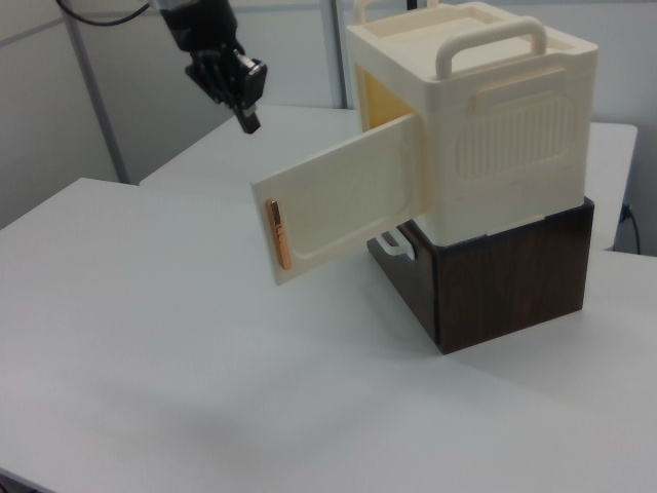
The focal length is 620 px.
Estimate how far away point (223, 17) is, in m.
0.690
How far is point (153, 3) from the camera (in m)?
0.670
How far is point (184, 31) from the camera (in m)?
0.685
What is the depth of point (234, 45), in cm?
70.9
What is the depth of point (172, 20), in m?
0.680
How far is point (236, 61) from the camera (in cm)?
71.1
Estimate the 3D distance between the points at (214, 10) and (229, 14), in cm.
2.4
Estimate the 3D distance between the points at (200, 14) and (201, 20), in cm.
0.5
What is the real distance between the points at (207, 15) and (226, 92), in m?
0.100
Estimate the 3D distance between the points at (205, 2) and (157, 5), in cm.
5.1
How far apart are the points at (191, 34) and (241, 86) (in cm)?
9.3
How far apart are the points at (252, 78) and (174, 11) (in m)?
0.114
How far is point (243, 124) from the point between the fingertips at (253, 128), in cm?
1.8
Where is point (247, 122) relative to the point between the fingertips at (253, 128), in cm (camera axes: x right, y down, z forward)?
-0.4, -0.4, -1.8
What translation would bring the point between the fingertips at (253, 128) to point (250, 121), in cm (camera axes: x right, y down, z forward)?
0.0, -0.5, -2.2
